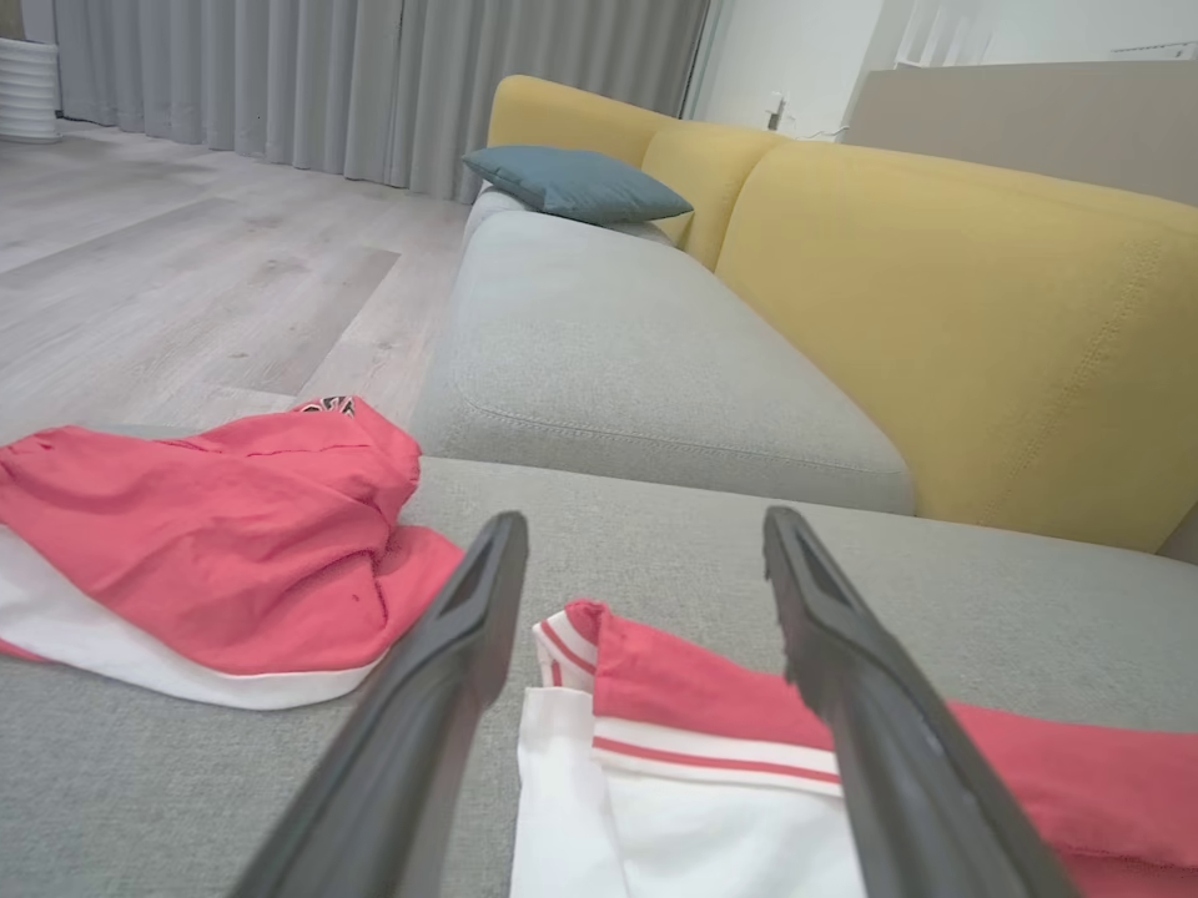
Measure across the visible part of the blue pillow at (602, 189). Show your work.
Real size ≈ 64.3 cm
Edges: (465, 158), (691, 210)
Apparent size = sqrt((691 - 465)^2 + (210 - 158)^2) = 232 px
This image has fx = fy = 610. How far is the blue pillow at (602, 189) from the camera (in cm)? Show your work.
Distance = focal length * real size / apparent size = 610 * 64.3 / 232 = 169.1 cm
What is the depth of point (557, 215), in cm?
150.6
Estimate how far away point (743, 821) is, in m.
0.20
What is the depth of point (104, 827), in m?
0.17
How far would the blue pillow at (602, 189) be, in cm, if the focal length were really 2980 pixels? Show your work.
Distance = focal length * real size / apparent size = 2980 * 64.3 / 232 = 825.9 cm
